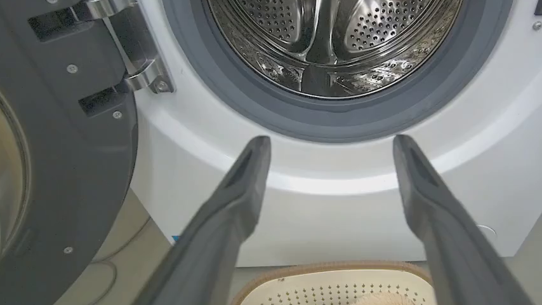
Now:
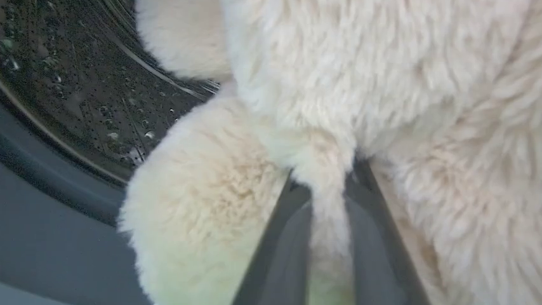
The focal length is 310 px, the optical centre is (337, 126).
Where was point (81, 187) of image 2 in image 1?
[221, 49]
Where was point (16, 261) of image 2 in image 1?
[204, 62]
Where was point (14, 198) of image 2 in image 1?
[208, 38]
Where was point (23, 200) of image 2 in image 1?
[209, 40]
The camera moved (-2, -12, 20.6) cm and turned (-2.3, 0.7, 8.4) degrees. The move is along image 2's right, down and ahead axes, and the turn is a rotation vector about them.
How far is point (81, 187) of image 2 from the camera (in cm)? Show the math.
Same point in image 1: (221, 49)
Lens distortion: too large to triangulate
Depth by eye ≈ 16.4 cm
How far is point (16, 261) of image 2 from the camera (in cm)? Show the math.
Same point in image 1: (204, 62)
Lens distortion: too large to triangulate
Depth by eye ≈ 12.7 cm
